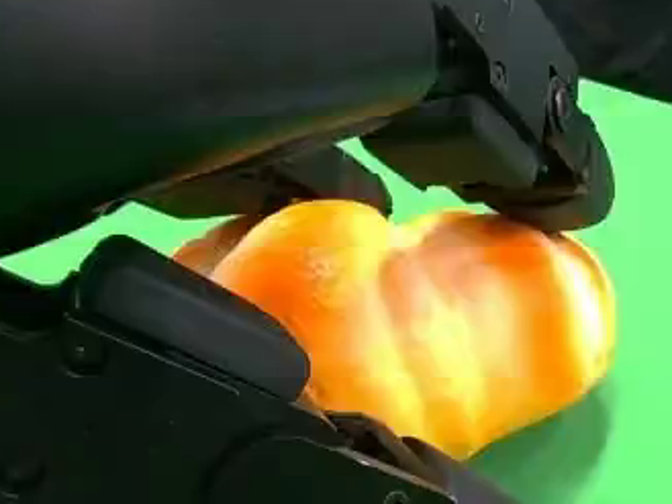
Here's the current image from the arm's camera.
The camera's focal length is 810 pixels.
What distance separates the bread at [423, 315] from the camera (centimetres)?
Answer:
14.7
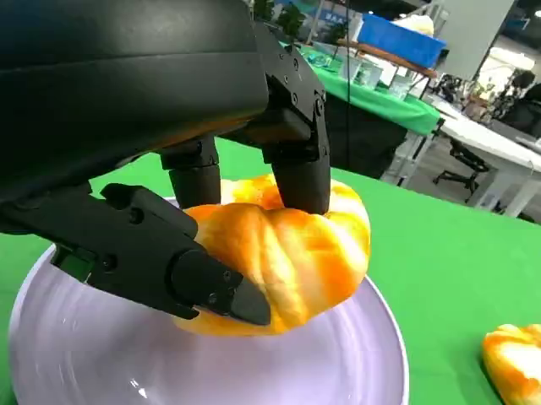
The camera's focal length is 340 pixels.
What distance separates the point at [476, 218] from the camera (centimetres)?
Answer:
51.4
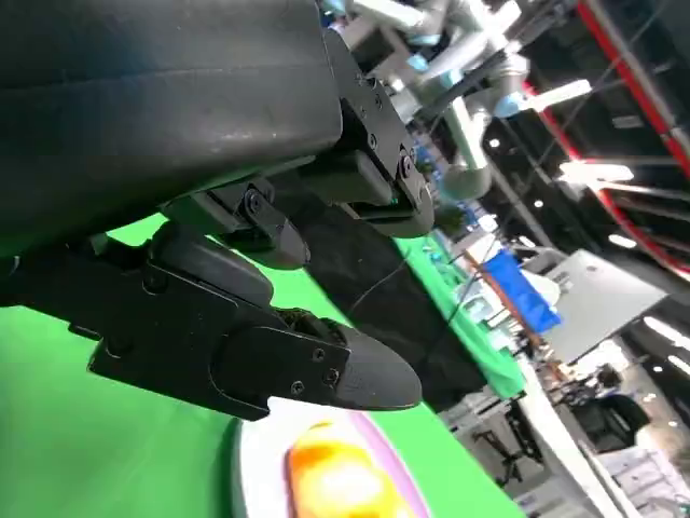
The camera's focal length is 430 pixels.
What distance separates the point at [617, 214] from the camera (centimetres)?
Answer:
577.0
